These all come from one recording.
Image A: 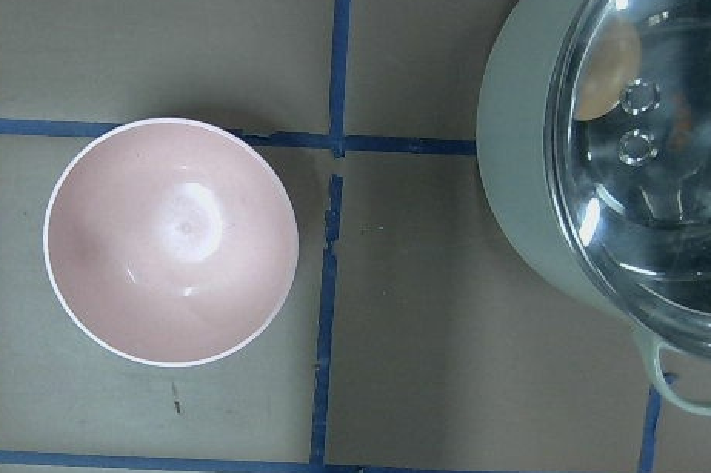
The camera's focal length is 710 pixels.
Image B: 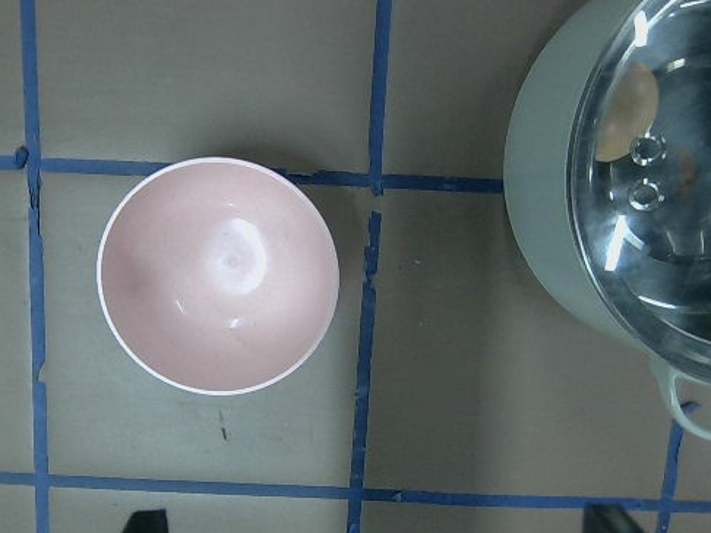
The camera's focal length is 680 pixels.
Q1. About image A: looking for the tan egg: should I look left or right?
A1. Right.

